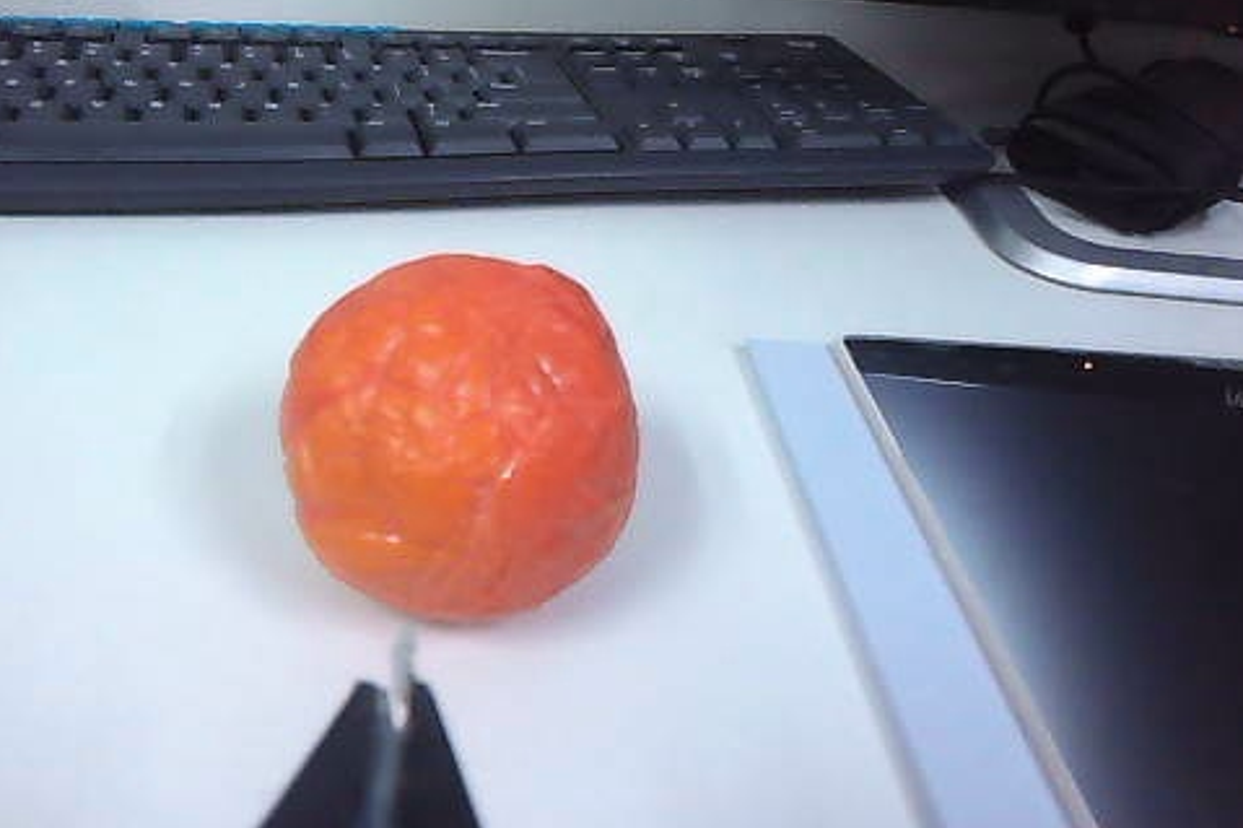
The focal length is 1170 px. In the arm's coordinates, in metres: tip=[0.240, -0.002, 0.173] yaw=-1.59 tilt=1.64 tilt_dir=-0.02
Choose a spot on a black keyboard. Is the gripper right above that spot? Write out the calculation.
Black keyboard: pixel (312, 105)
Where the gripper would land: below the picture
Error right in the picture ≈ -0.057 m
Error up in the picture ≈ 0.337 m
Picture right, in the arm's axes = (cos(yaw), sin(yaw)) = (cos(-1.59), sin(-1.59)) = (-0.019, -1.000)
Picture up, in the arm's axes = (-sin(yaw), cos(yaw)) = (1.000, -0.019)
Move = error right × picture right + error up × picture up = -0.057 × (-0.019, -1.000) + 0.337 × (1.000, -0.019) = (0.338, 0.051) m
Target = tip + move = (0.240, -0.002) + (0.338, 0.051) = (0.578, 0.049) m
Length of the move = √(0.338² + 0.051²) = 0.342 m
Lined up (within 0.02 m)? 0.342 ≥ 0.02, so no
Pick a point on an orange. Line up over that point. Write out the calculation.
Orange: pixel (463, 439)
Where the gripper would land: below the picture
Error right in the picture ≈ 0.005 m
Error up in the picture ≈ 0.112 m
Picture right, in the arm's axes = (cos(yaw), sin(yaw)) = (cos(-1.59), sin(-1.59)) = (-0.019, -1.000)
Picture up, in the arm's axes = (-sin(yaw), cos(yaw)) = (1.000, -0.019)
Move = error right × picture right + error up × picture up = 0.005 × (-0.019, -1.000) + 0.112 × (1.000, -0.019) = (0.112, -0.007) m
Target = tip + move = (0.240, -0.002) + (0.112, -0.007) = (0.352, -0.009) m
Length of the move = √(0.112² + (-0.007)²) = 0.112 m
Lined up before moving (within 0.02 m)? 0.112 ≥ 0.02, so no
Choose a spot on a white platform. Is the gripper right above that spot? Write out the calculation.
White platform: pixel (53, 535)
Where the gripper would land: below the picture
Error right in the picture ≈ -0.081 m
Error up in the picture ≈ 0.136 m
Picture right, in the arm's axes = (cos(yaw), sin(yaw)) = (cos(-1.59), sin(-1.59)) = (-0.019, -1.000)
Picture up, in the arm's axes = (-sin(yaw), cos(yaw)) = (1.000, -0.019)
Move = error right × picture right + error up × picture up = -0.081 × (-0.019, -1.000) + 0.136 × (1.000, -0.019) = (0.138, 0.078) m
Target = tip + move = (0.240, -0.002) + (0.138, 0.078) = (0.378, 0.076) m
Length of the move = √(0.138² + 0.078²) = 0.159 m
Lined up (within 0.02 m)? 0.159 ≥ 0.02, so no
